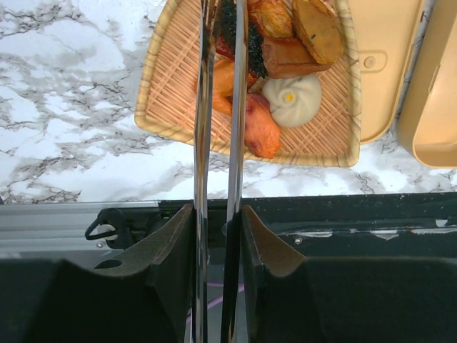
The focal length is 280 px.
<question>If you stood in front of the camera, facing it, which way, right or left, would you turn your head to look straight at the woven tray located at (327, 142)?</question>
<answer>Left</answer>
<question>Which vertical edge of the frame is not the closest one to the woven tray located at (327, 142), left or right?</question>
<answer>Left</answer>
